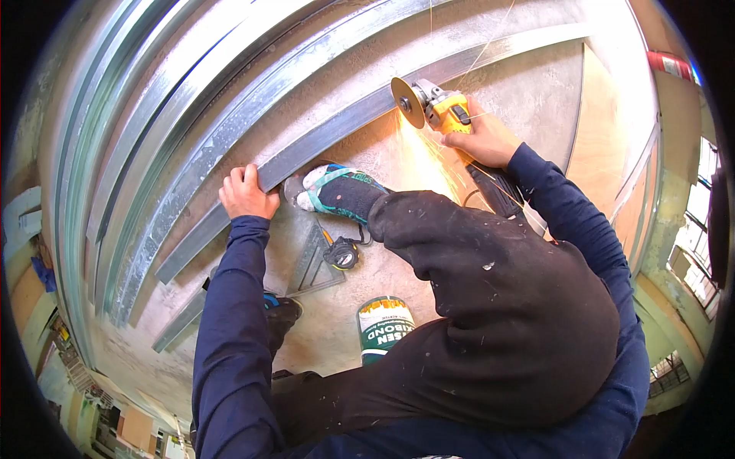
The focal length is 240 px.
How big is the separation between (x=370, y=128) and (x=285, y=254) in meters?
0.357

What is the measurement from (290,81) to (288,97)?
0.057 m

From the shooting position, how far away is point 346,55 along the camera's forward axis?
36.8cm

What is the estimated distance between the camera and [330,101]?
0.412 meters

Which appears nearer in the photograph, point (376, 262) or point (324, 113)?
point (324, 113)

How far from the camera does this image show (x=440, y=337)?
22.5 centimetres

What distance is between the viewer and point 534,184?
24.9 cm

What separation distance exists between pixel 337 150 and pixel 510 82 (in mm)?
472

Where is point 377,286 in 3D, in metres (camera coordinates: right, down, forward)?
(0.030, 0.163, 0.647)

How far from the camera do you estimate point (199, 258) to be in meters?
0.511

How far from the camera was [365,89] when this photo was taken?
409 millimetres

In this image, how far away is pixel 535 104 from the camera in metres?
0.458

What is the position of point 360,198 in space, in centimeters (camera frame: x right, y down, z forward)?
(-1.1, -5.5, 43.5)

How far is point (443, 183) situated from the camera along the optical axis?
0.492 m

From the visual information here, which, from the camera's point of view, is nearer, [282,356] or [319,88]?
[319,88]

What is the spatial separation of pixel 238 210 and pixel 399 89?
35.8cm

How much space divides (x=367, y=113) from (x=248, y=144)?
250 millimetres

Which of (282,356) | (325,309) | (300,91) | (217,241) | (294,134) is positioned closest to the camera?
(300,91)

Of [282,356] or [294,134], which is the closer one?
[294,134]

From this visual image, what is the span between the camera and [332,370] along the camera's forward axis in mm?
827

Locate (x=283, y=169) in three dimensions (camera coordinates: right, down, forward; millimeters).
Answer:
(-155, -110, 413)

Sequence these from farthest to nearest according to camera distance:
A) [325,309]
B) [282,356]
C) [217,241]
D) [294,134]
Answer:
[282,356]
[325,309]
[217,241]
[294,134]

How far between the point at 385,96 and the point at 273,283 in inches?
20.58
